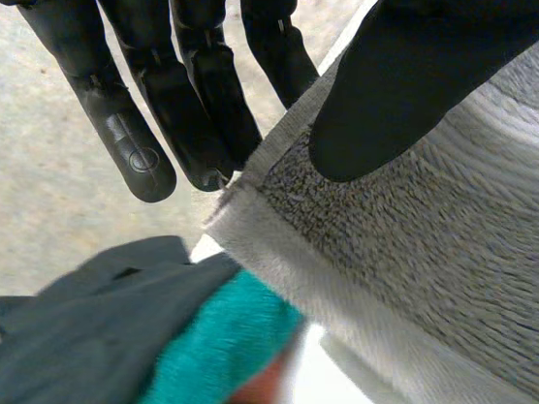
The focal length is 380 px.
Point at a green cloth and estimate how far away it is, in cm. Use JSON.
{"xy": [245, 324], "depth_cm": 20.0}
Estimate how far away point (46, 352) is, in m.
0.213
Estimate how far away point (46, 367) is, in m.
0.206
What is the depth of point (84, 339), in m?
0.217
